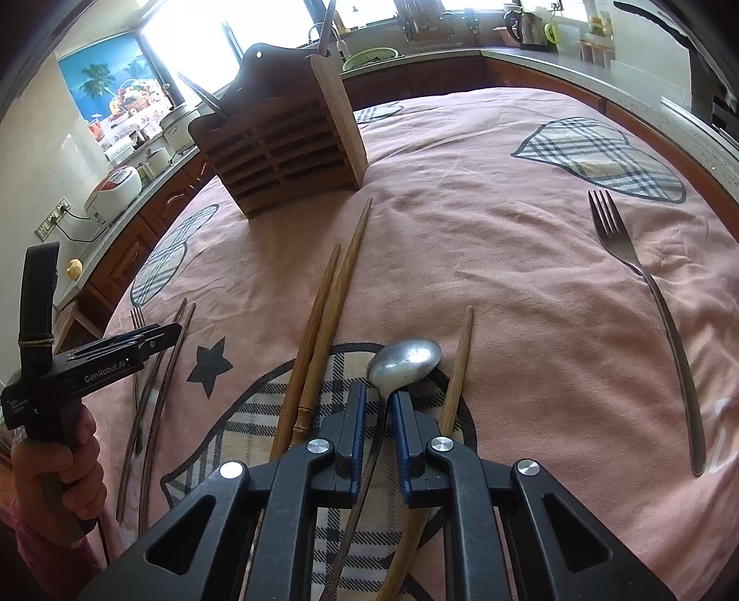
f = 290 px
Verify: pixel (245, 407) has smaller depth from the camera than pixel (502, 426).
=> Nope.
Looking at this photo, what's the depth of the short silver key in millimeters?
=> Not found.
